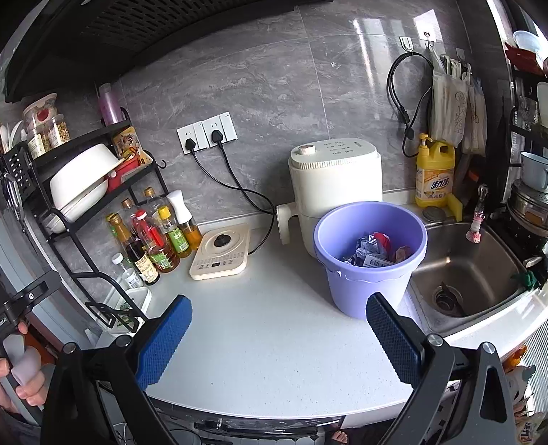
- the bench seen at (278, 345) camera range: 374 millimeters
- the purple bucket seen at (368, 273)–the flat cream induction plate seen at (222, 253) distance: 449 millimeters
- dist the bench seen at (278, 345) to the black rack seen at (97, 209): 487 millimeters
- the cream air fryer seen at (332, 187) depth: 417 millimeters
- farther from lens, the purple bucket seen at (368, 273) or the surface at (111, 210): the surface at (111, 210)
- farthest of the surface at (423, 285) and the black rack seen at (97, 209): the surface at (423, 285)
- distance the yellow detergent bottle seen at (434, 176) to the surface at (363, 203): 345 millimeters
- the surface at (457, 313) observed depth: 429 millimeters
